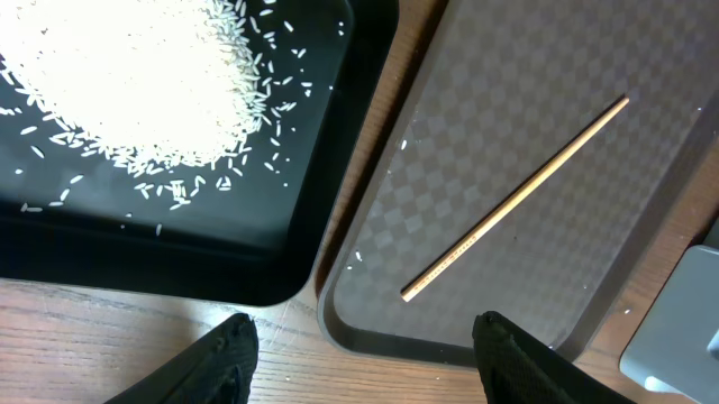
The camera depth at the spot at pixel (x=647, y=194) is 13.5 inches.
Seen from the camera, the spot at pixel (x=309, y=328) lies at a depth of 10.7 inches.
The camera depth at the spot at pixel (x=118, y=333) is 8.9 inches.
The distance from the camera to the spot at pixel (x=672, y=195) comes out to 13.5 inches.
